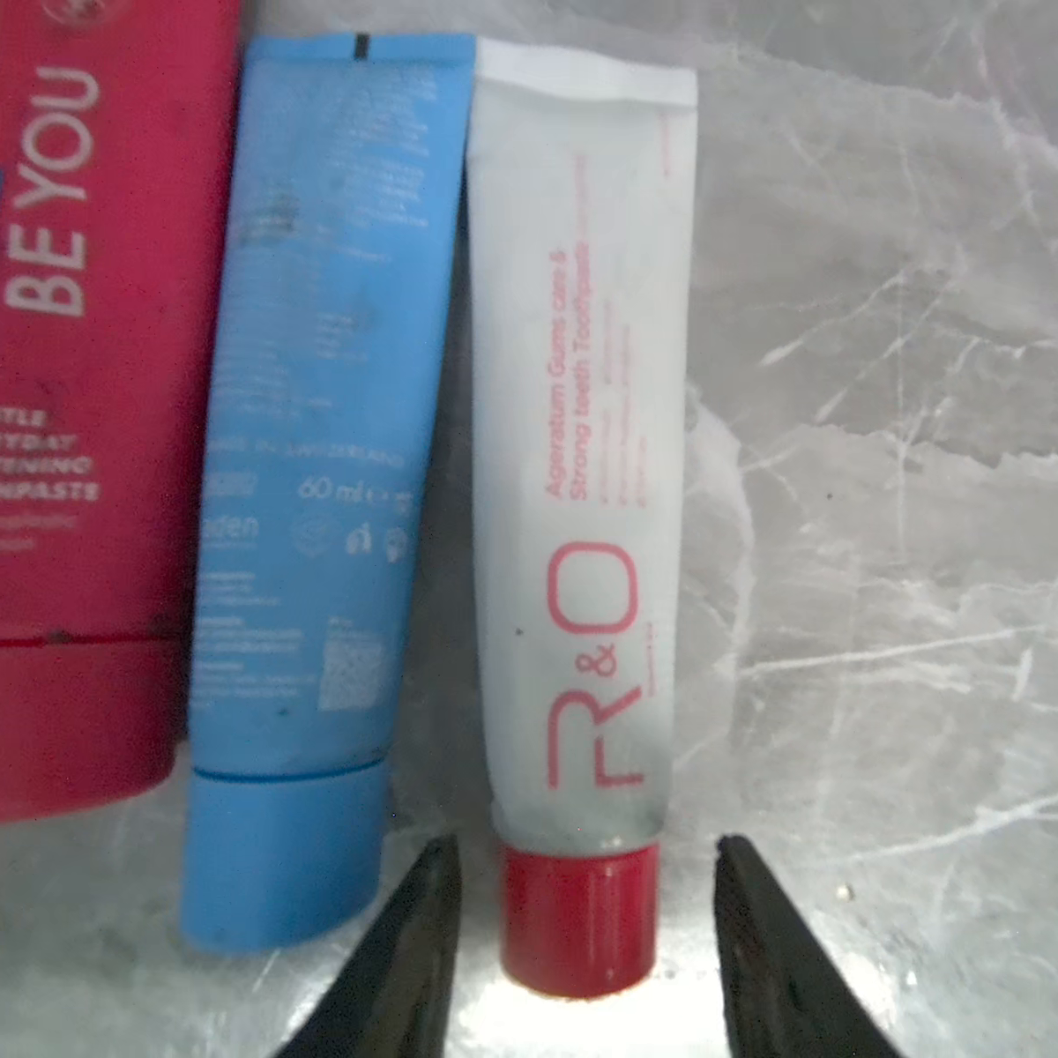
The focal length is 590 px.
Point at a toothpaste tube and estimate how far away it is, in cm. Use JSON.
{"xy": [582, 134], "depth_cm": 11.2}
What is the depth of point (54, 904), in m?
0.10
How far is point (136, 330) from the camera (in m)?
0.10
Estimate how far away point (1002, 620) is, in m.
0.13
